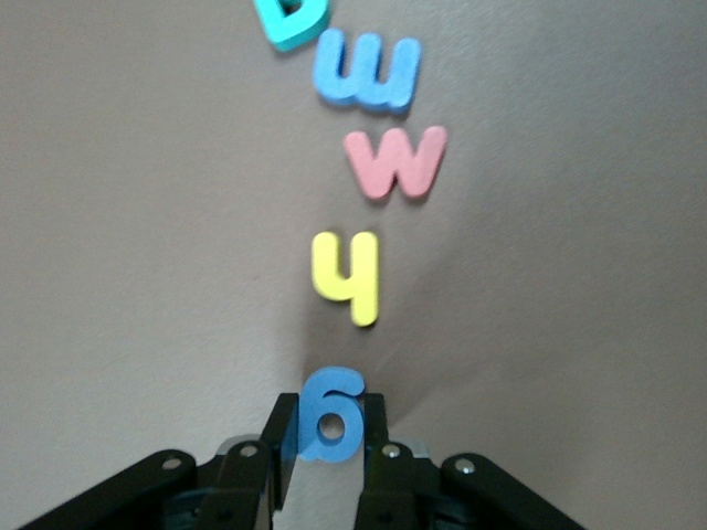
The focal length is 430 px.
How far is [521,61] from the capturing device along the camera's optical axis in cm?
15.0

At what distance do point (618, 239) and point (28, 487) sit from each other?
0.868 ft

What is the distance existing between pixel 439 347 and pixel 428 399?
0.02m

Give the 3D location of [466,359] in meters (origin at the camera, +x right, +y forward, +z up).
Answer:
(0.040, 0.158, -0.033)

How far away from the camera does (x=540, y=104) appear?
14.9cm

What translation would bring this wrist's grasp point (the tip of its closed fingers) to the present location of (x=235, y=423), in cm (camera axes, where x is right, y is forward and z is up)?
(-3.9, 0.9, 0.0)

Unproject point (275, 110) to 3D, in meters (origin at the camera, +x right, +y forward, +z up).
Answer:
(-0.031, 0.164, 0.061)

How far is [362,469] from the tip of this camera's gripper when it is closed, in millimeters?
20

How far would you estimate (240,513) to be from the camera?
0.09 metres

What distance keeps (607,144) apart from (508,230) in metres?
0.04

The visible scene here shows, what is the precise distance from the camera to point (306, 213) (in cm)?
16.4

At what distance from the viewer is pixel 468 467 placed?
108 millimetres

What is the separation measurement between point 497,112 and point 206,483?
149mm

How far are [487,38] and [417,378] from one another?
0.413 feet

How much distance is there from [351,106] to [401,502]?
13.1cm

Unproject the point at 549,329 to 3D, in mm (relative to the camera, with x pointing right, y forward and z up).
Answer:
(69, 153, -21)

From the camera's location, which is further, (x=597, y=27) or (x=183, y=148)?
(x=183, y=148)

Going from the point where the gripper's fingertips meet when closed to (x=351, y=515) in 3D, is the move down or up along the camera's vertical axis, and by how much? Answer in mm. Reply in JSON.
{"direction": "down", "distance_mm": 34}

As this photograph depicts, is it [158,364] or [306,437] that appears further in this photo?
[158,364]

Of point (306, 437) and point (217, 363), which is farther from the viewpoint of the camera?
point (217, 363)

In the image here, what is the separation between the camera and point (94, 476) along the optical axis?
0.18 m

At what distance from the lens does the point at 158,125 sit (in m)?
0.17

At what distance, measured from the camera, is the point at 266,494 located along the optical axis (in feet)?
0.33

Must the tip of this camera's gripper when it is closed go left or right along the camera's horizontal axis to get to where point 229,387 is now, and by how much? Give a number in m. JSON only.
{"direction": "left", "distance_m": 0.041}

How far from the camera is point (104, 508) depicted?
0.09 metres
